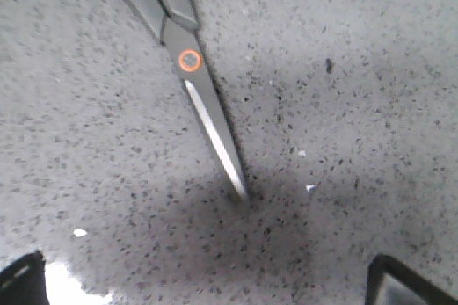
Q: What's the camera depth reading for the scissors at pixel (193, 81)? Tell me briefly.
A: Roughly 20.8 cm.
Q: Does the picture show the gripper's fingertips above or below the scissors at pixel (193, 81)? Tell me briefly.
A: In the picture, the gripper's fingertips are below the scissors at pixel (193, 81).
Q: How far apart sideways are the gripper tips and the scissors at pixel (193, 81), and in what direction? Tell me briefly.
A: Approximately 0.9 cm left.
